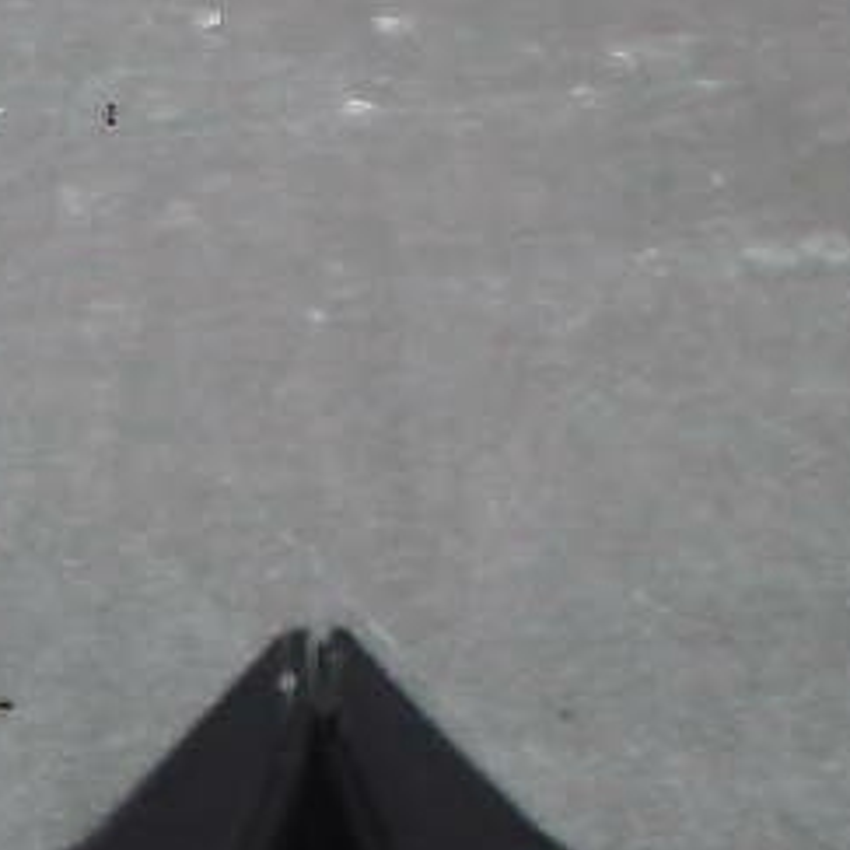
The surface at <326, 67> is 0 cm above the table.
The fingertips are 11 cm off the table.
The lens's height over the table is 21 cm.
